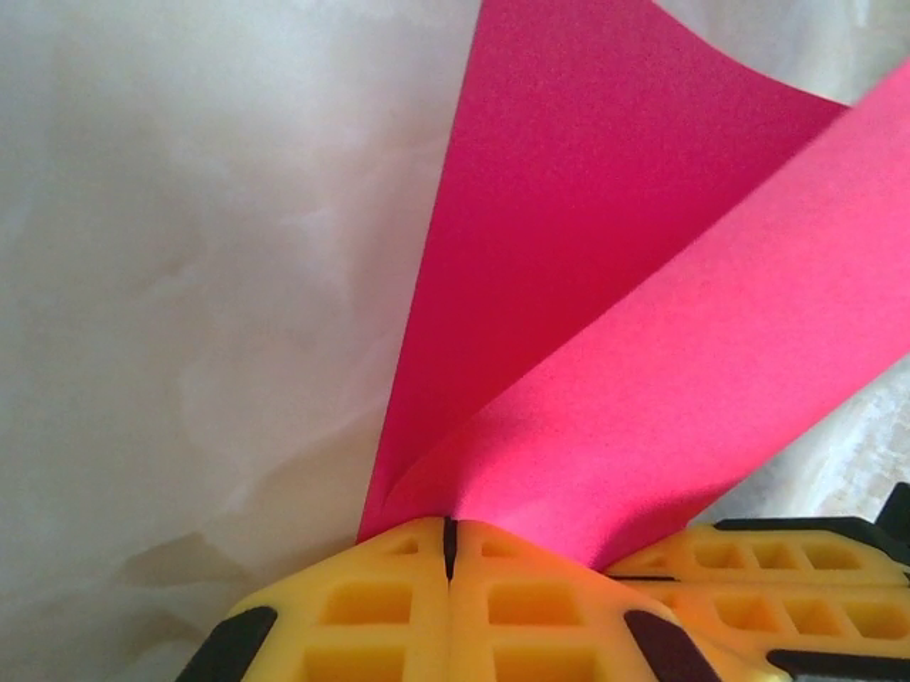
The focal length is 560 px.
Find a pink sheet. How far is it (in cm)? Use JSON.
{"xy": [607, 135], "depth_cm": 8.2}
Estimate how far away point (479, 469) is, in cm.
9.3
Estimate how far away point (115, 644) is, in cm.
6.7
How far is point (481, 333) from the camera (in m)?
0.083
